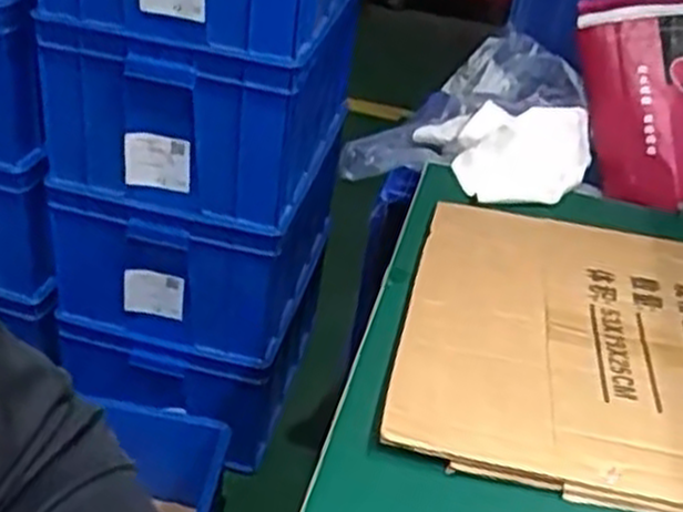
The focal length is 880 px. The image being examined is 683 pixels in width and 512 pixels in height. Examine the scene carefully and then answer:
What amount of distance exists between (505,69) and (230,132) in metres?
0.43

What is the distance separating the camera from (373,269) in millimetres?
1141

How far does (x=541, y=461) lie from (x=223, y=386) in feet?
3.37

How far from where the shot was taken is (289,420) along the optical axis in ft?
6.58

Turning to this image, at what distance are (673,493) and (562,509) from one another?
8.2 centimetres

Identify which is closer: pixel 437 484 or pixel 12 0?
pixel 437 484

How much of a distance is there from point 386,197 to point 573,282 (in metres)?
0.33

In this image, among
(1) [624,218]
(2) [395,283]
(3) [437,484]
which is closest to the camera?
(3) [437,484]

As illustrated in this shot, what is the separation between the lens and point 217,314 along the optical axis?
4.958 ft

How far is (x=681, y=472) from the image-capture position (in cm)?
66.5

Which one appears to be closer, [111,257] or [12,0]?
[12,0]

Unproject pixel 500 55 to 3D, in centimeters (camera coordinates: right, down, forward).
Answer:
(24.1, -30.4, 134.3)

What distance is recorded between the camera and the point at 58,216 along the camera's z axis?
1466 millimetres

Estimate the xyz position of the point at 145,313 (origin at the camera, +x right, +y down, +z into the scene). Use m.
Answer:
(-0.343, 0.100, 1.526)

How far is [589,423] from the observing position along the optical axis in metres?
0.70

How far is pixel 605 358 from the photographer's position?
0.77m

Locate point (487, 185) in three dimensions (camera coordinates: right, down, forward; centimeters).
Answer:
(17.2, -8.3, 104.1)

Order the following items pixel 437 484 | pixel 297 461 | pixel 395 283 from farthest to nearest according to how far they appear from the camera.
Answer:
pixel 297 461
pixel 395 283
pixel 437 484

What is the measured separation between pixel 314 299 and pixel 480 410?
1.41m

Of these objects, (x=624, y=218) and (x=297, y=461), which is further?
(x=297, y=461)

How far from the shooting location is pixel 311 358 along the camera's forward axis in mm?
2057

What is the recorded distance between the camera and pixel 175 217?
140.7 centimetres

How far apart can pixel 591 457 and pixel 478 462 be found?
0.09 metres
